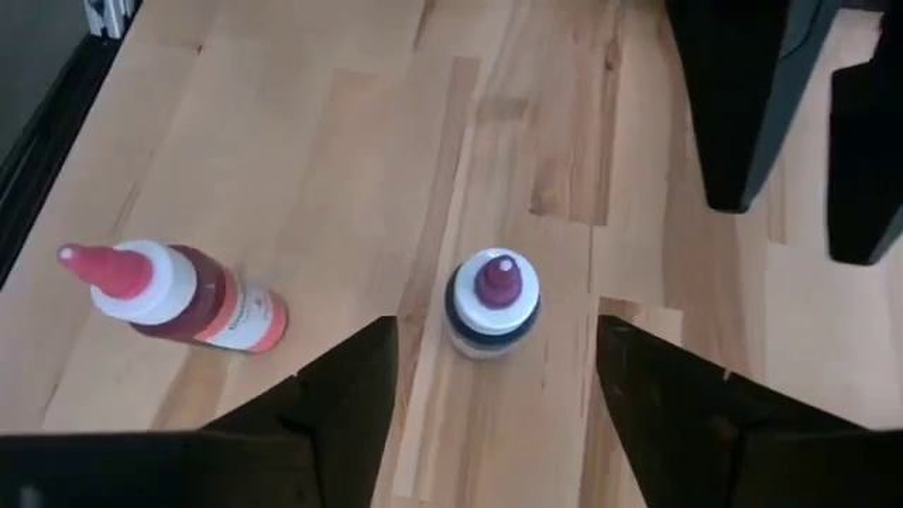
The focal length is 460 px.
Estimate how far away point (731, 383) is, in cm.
7.1
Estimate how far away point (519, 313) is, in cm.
14.5
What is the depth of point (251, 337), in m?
0.205
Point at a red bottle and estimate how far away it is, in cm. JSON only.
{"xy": [161, 287], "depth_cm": 14.7}
